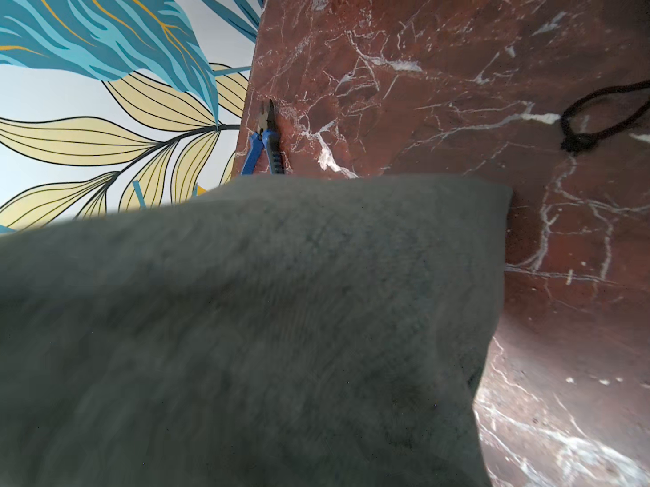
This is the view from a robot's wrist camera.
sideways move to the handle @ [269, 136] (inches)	left: 1
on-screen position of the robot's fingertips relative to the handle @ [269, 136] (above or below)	below
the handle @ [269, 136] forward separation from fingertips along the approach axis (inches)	15
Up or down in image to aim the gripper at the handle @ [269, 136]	up
